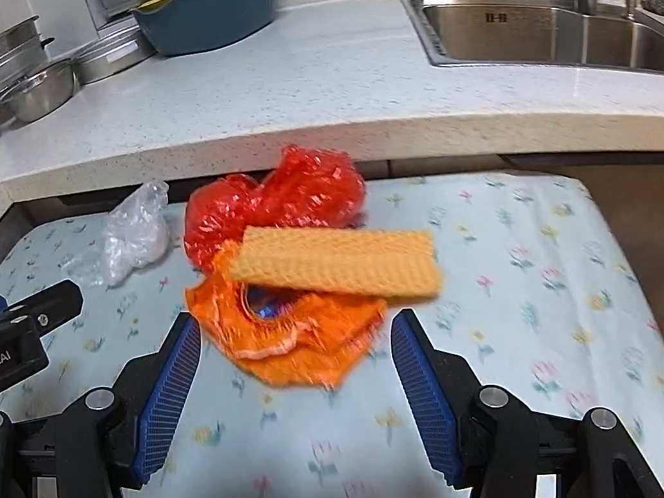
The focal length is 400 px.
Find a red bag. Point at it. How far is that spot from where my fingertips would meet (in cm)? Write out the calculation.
Where the fingertips would meet: at (298, 332), depth ≈ 12.9 cm
Red bag: at (316, 188), depth ≈ 28.6 cm
Ahead = object depth - fingertip depth = 28.6 - 12.9 = 15.7 cm
Right of the fingertips ≈ 1.4 cm
Down from the fingertips ≈ -6.1 cm
Distance = sqrt(ahead^2 + right^2 + down^2) = sqrt(15.7^2 + 1.4^2 + (-6.1)^2) = 16.9 cm
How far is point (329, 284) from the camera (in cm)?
23.9
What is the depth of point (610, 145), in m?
0.28
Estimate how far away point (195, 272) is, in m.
0.33
